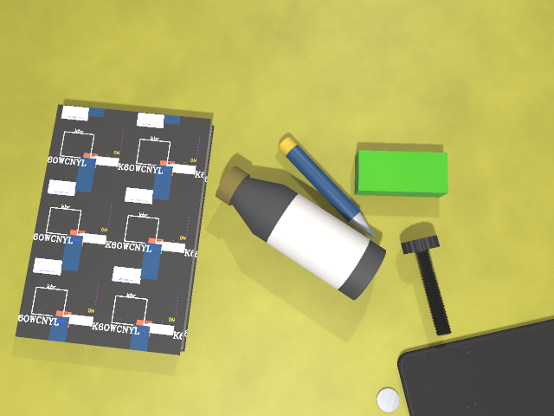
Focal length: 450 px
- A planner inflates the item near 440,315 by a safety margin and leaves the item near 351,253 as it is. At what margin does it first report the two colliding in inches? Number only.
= 0.7
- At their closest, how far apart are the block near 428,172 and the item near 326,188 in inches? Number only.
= 0.3
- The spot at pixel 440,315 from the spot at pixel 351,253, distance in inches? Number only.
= 3.5
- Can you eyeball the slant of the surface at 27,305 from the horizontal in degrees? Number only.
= 1
